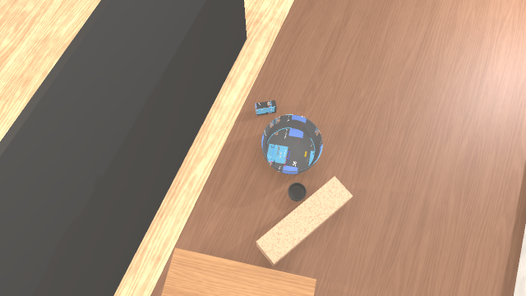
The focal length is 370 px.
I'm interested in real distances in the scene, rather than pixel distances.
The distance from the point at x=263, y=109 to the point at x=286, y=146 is 11.2 centimeters.
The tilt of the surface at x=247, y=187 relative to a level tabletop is 0 degrees.
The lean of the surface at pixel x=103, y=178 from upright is 0 degrees.
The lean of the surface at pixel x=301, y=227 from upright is 90 degrees.
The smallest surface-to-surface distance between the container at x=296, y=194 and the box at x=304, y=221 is 1.4 centimeters.
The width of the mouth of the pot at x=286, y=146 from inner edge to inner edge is 14.4 centimeters.
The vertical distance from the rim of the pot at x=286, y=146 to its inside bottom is 5.6 centimeters.
